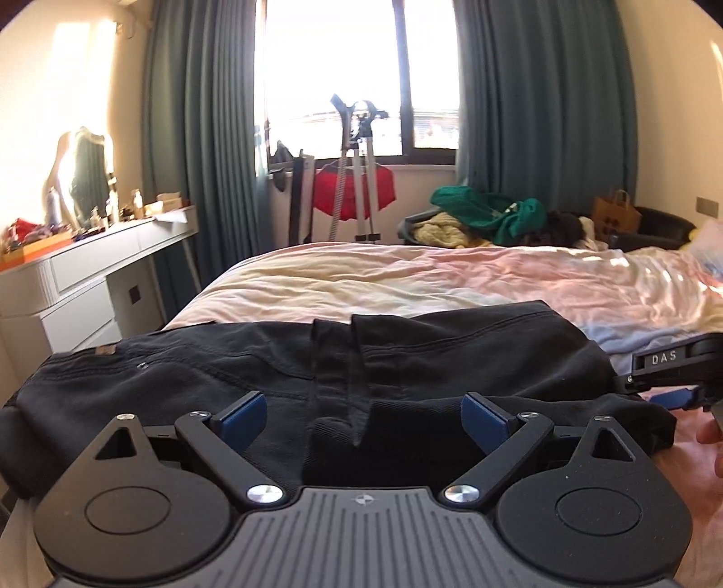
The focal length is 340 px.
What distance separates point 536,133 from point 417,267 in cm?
158.8

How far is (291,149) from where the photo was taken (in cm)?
189.9

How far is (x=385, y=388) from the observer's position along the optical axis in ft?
0.97

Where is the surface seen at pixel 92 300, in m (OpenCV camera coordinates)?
(-0.970, -0.054, 0.921)

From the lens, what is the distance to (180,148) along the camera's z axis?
5.399 feet

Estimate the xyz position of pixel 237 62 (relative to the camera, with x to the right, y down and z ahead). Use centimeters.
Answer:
(-72.2, -145.2, 143.0)

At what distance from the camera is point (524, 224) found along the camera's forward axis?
4.518 feet

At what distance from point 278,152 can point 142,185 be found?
0.90 meters

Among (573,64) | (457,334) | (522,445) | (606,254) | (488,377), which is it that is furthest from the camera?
(573,64)

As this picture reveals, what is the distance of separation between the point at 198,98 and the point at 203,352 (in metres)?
1.99

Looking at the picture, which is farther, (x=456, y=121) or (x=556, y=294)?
(x=456, y=121)

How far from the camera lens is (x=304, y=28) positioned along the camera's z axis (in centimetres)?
154.6

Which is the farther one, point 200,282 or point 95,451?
point 200,282

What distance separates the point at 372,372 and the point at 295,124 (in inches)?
79.45

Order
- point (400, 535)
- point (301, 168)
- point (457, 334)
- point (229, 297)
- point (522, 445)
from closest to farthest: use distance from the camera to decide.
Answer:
point (400, 535)
point (522, 445)
point (457, 334)
point (229, 297)
point (301, 168)

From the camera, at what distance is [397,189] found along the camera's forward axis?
72.65 inches

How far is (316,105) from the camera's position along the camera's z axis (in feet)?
5.85

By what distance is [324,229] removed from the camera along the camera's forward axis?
4.794 feet

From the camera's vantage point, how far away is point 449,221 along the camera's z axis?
159.0 cm

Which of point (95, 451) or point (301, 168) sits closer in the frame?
point (95, 451)

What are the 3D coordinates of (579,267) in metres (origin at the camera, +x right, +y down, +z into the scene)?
(0.508, -0.114, 0.671)

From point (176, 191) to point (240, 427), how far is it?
6.913 feet

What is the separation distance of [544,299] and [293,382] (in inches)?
18.50
